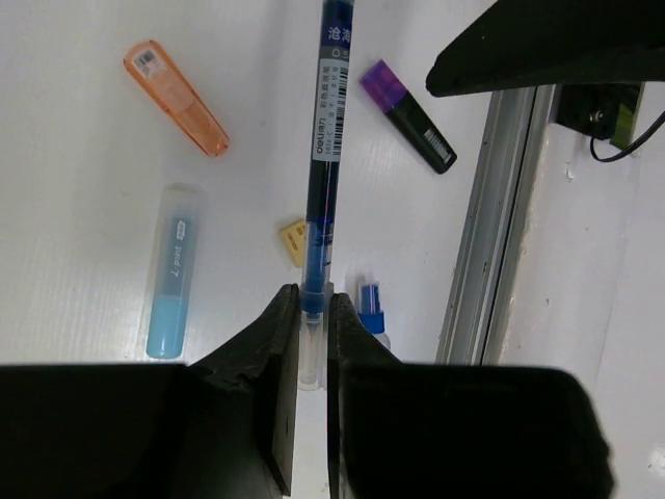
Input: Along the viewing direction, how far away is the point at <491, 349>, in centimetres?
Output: roughly 39.8 centimetres
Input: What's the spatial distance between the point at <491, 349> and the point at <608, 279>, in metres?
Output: roughly 0.162 metres
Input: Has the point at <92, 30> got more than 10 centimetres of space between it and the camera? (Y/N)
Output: Y
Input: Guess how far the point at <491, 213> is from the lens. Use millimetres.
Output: roughly 386 millimetres
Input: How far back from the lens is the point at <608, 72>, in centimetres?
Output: roughly 9.7 centimetres
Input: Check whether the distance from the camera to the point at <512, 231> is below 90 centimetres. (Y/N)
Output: Y
